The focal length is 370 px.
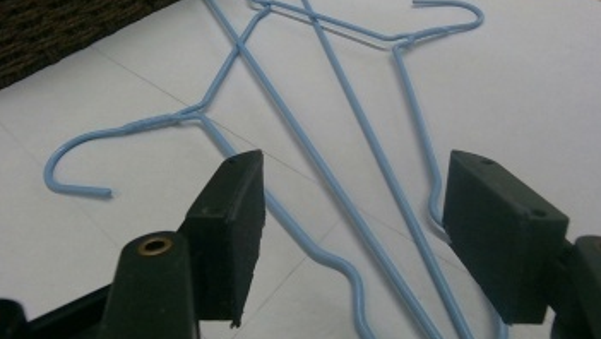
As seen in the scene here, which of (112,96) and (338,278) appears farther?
(112,96)

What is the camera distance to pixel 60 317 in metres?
0.063

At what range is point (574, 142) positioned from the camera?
0.204 metres

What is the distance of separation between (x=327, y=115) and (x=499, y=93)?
11.5 centimetres

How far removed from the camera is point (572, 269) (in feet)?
0.209

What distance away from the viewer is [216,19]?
344 millimetres

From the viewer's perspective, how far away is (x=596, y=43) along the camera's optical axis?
26.1cm

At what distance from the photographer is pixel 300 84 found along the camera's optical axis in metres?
0.267

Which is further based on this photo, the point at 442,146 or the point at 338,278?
the point at 442,146

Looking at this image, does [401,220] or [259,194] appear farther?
[401,220]

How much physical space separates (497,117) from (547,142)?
0.105 feet

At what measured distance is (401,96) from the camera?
24.6 centimetres

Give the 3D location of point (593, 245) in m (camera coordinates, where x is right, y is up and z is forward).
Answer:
(0.053, -0.014, 0.064)

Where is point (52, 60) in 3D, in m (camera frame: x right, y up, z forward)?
(-0.206, 0.091, 0.318)

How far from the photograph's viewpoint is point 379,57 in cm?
27.8

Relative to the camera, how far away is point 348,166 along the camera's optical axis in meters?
0.212

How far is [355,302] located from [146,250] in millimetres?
115

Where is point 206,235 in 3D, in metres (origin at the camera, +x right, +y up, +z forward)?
(-0.018, -0.012, 0.072)

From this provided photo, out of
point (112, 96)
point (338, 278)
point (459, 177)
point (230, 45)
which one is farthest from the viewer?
point (230, 45)

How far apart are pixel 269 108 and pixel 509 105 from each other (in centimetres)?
15.6

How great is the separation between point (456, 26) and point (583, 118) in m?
0.123

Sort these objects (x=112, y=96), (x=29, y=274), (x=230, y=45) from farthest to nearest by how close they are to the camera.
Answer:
1. (x=230, y=45)
2. (x=112, y=96)
3. (x=29, y=274)

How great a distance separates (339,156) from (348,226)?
4.8cm
